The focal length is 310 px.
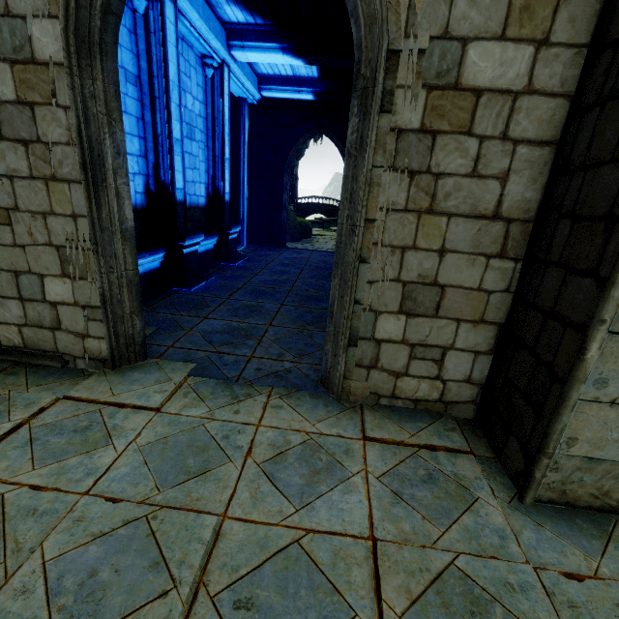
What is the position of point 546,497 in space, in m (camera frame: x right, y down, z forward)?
(1.95, 1.55, 2.54)

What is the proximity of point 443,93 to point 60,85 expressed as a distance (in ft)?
11.3

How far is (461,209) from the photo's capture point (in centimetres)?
286

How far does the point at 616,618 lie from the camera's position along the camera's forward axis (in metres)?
1.87

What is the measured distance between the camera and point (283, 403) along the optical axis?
3545mm

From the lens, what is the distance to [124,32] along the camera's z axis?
17.6 ft

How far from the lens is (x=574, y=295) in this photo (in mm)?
2283

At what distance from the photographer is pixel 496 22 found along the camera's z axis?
7.90ft

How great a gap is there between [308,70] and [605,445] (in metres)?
12.4

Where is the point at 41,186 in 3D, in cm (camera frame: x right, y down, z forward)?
(-276, -127, 318)

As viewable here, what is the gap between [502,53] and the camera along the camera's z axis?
8.09 ft

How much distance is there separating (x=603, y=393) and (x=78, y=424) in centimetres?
442

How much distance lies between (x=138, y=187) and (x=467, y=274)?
6.24 meters

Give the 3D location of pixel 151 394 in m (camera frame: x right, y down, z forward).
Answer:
(-1.77, 0.95, 3.46)

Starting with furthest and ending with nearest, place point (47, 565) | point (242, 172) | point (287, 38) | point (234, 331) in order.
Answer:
point (242, 172) > point (287, 38) > point (234, 331) > point (47, 565)

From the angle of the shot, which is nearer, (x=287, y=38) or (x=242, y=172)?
(x=287, y=38)

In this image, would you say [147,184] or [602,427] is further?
[147,184]

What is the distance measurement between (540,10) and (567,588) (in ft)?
13.4

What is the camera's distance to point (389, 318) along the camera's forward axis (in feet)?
10.7

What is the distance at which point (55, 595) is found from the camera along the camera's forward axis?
172 centimetres

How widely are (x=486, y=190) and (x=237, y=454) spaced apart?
3280mm

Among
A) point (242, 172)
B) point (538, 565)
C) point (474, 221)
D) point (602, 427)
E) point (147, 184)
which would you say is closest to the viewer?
point (538, 565)

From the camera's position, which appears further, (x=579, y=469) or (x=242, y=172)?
(x=242, y=172)
